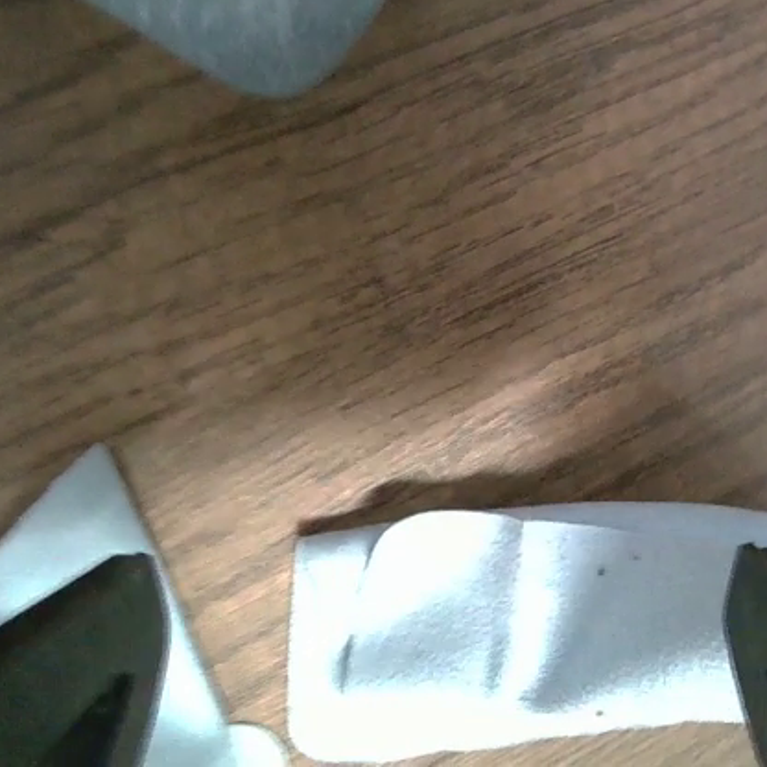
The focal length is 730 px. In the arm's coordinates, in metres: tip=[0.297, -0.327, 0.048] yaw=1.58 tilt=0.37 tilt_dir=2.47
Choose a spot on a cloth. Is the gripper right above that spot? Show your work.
Cloth: at (454, 629)
Going straight down, the gripper lands at: (394, 485)
Error right in the picture ≈ 0.011 m
Error up in the picture ≈ -0.029 m
Picture right, in the arm's axes = (cos(yaw), sin(yaw)) = (cos(1.58), sin(1.58)) = (-0.009, 1.000)
Picture up, in the arm's axes = (-sin(yaw), cos(yaw)) = (-1.000, -0.009)
Move = error right × picture right + error up × picture up = 0.011 × (-0.009, 1.000) + (-0.029) × (-1.000, -0.009) = (0.029, 0.011) m
Target = tip + move = (0.297, -0.327) + (0.029, 0.011) = (0.326, -0.316) m
Distance to move = √(0.029² + 0.011²) = 0.031 m
Lined up (within 0.02 m)? 0.031 ≥ 0.02, so no
